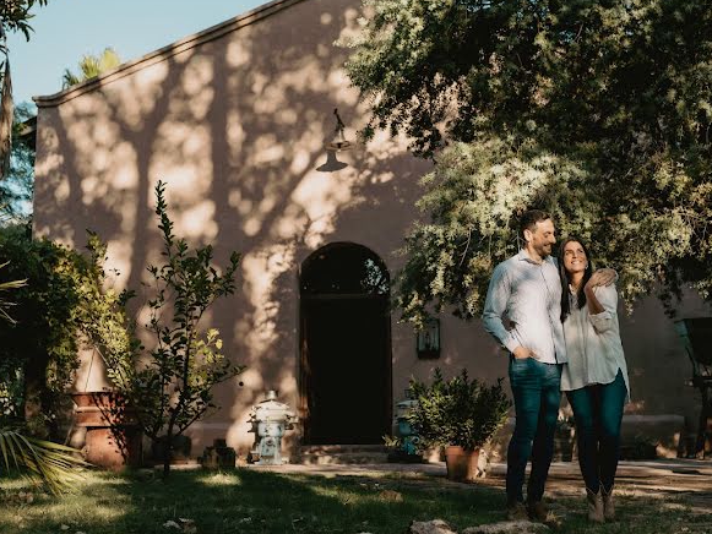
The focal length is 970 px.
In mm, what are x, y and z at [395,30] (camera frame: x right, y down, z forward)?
(416, -2515, 10285)

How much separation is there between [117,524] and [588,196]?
5.38m

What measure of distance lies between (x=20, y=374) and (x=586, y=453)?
584 inches

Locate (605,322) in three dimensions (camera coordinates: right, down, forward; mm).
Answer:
(1578, 352, 6135)

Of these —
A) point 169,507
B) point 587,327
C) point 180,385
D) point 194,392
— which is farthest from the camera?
point 180,385

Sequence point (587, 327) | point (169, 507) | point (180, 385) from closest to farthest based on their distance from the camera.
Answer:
point (587, 327) → point (169, 507) → point (180, 385)

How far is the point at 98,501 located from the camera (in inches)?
313

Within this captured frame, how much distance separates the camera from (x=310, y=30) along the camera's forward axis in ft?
55.3

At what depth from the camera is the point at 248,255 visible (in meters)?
16.3

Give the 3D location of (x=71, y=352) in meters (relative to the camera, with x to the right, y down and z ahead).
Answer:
(-4.19, 1.25, 14.39)

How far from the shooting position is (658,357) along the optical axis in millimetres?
15722

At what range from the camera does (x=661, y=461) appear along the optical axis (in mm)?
14688

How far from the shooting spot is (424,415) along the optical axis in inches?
410

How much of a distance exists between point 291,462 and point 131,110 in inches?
264

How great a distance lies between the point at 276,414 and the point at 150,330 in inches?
92.9

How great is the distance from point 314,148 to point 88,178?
3995 mm

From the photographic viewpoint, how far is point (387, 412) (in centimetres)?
1611

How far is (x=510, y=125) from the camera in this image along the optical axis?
33.1ft

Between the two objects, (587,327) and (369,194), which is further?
(369,194)

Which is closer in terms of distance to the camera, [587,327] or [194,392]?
[587,327]

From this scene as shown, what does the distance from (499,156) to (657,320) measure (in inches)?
296

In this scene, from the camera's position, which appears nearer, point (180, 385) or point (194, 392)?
point (194, 392)

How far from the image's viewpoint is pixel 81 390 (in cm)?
1597
